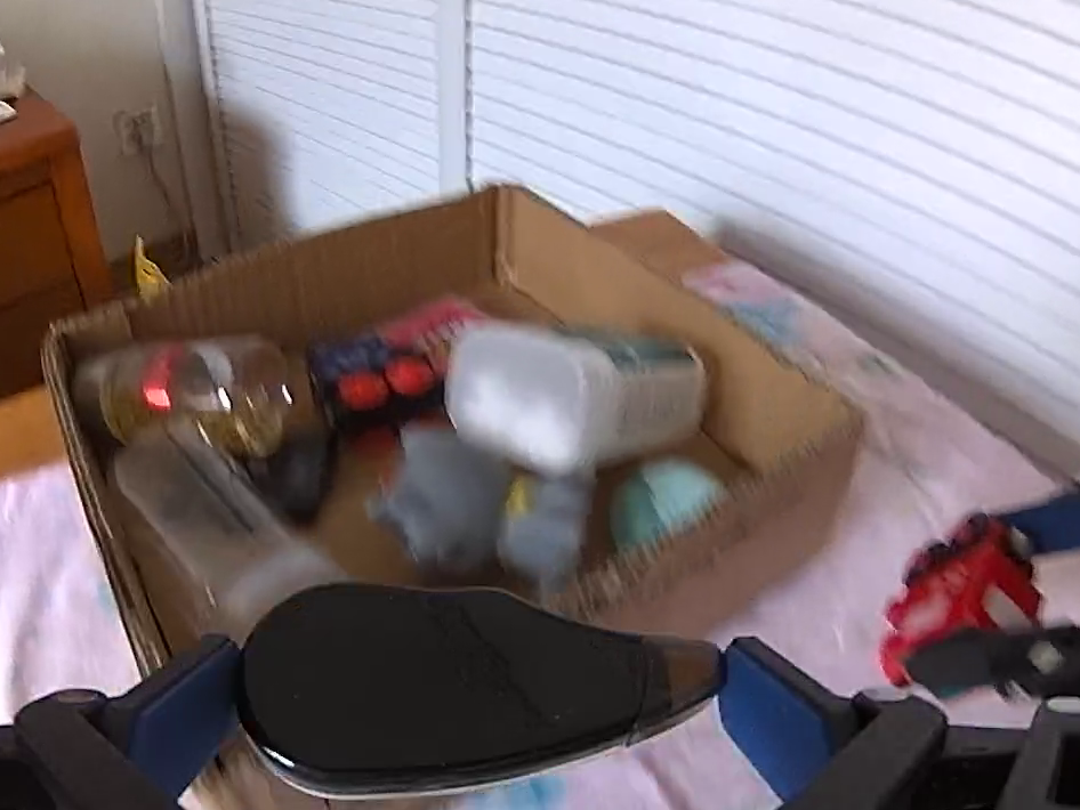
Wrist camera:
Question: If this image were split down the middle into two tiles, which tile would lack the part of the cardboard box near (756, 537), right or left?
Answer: left

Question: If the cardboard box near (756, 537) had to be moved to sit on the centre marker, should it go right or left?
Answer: left

